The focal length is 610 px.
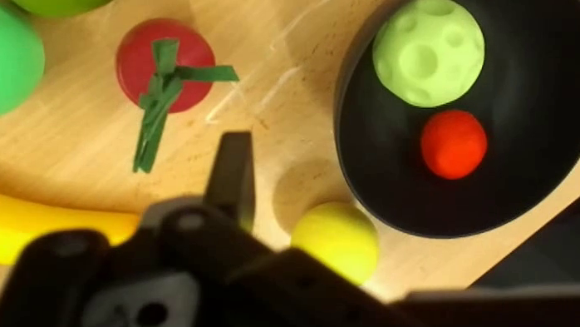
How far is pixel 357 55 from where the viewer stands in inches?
12.41

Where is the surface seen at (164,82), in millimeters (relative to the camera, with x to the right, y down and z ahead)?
(-55, -36, 274)

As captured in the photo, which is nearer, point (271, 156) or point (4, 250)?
point (4, 250)

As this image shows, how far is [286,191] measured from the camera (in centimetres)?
41.9

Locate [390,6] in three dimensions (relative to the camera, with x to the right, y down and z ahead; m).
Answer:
(0.054, -0.085, 0.323)

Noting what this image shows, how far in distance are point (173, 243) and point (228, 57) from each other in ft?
0.903

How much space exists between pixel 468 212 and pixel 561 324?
31.9 cm

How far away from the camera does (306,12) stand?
1.202 feet

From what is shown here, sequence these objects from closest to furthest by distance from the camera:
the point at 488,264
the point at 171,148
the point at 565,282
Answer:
the point at 171,148, the point at 488,264, the point at 565,282

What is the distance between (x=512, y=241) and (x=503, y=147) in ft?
0.346

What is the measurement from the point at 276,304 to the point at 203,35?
0.297m

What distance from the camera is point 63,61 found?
35.3 cm

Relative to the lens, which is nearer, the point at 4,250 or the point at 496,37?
the point at 4,250

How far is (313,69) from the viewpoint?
38.4 centimetres

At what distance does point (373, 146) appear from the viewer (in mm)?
401

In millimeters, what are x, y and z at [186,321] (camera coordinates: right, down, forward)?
(-18, 27, 109)

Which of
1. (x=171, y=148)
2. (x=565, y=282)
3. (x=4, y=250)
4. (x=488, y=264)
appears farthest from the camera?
(x=565, y=282)

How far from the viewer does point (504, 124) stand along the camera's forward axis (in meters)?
0.414

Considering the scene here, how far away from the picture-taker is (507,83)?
407 millimetres

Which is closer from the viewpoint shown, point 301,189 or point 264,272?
point 264,272

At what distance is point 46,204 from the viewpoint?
390 millimetres

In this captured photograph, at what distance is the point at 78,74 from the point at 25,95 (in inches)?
1.74

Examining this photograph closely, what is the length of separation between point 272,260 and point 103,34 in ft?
0.952
